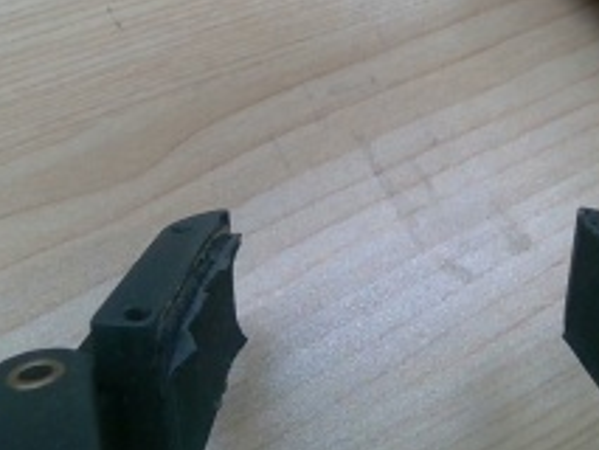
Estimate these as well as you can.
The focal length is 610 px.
Q1. Which is nearer to the camera, would you say: point (130, 293) or point (296, 431)?
A1. Point (130, 293).

Q2. Check which of point (361, 147) and point (355, 437) is farther from the camera.
A2. Point (361, 147).

Q3. How far does point (274, 307) lie from the point of view of this shot?
A3. 5.2 inches.

Q4. In this picture, how far from the camera is point (409, 369)?
A4. 4.9 inches.

